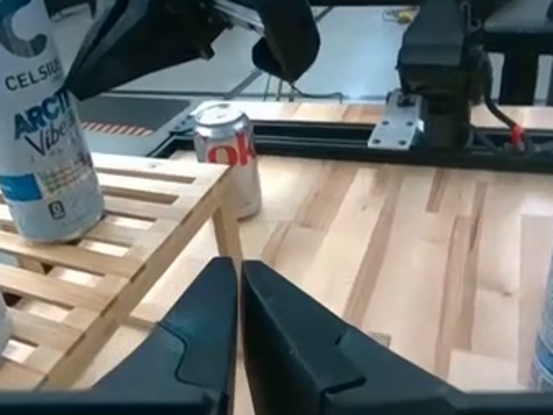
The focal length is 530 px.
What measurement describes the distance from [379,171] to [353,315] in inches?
9.82

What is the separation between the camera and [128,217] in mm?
327

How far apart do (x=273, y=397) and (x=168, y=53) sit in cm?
24.5

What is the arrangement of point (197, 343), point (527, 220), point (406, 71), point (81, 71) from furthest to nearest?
1. point (406, 71)
2. point (527, 220)
3. point (81, 71)
4. point (197, 343)

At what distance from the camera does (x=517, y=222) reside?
0.57 meters

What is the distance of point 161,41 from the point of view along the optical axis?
11.14 inches

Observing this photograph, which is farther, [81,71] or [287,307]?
[81,71]

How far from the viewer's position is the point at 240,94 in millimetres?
3276

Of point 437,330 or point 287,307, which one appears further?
point 437,330

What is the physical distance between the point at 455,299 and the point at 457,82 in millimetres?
249

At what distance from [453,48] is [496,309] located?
272mm

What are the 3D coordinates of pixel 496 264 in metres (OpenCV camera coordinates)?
(0.193, 0.051, 0.514)

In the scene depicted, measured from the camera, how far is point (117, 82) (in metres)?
0.28

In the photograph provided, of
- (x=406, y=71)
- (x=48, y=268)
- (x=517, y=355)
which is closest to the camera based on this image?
(x=48, y=268)

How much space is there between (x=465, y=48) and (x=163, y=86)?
3202 mm

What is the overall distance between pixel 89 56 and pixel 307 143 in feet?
1.52

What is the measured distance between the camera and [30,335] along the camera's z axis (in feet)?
0.79

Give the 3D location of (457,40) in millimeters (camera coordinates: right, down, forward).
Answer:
(183, -173, 578)

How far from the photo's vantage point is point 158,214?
0.32 meters

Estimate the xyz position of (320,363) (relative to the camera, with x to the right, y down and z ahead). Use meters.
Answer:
(0.005, 0.019, 0.066)

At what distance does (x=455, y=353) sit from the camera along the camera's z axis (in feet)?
1.42

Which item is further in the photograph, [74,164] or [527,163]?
[527,163]

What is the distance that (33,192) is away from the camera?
0.911ft
